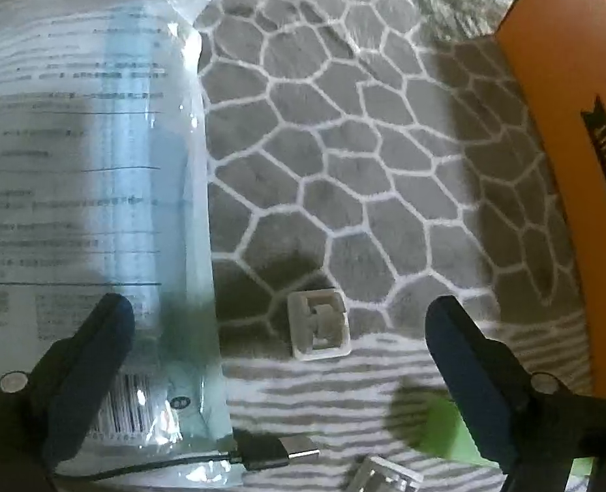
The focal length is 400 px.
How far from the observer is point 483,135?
0.197m

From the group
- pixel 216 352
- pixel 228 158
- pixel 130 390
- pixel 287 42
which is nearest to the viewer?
pixel 130 390

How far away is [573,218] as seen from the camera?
183 mm

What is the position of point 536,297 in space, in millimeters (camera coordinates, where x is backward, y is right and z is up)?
(-174, 114, -29)

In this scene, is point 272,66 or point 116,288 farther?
point 272,66

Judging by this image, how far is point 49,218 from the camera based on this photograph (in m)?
0.121

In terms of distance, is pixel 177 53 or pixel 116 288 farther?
pixel 177 53

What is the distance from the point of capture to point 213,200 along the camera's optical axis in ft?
0.537

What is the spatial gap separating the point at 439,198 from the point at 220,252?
102 mm

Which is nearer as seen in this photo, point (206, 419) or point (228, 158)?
point (206, 419)

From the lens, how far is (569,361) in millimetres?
165

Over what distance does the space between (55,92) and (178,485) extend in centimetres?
15.6

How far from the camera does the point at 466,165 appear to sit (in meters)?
0.189

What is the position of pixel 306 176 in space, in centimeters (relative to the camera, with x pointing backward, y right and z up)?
(-17.3, 0.2, 3.0)

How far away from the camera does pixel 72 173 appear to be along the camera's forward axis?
12.5 centimetres

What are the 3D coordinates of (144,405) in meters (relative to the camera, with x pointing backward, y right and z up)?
(-0.121, -0.052, -0.055)

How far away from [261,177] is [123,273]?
7.2cm

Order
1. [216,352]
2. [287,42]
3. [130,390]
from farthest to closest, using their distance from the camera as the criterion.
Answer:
[287,42] > [216,352] > [130,390]

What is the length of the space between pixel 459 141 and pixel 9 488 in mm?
218

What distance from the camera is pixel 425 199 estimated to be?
0.179m

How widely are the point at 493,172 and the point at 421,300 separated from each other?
0.268 ft

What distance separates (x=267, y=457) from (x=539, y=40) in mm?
252

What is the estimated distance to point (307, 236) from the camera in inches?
6.51
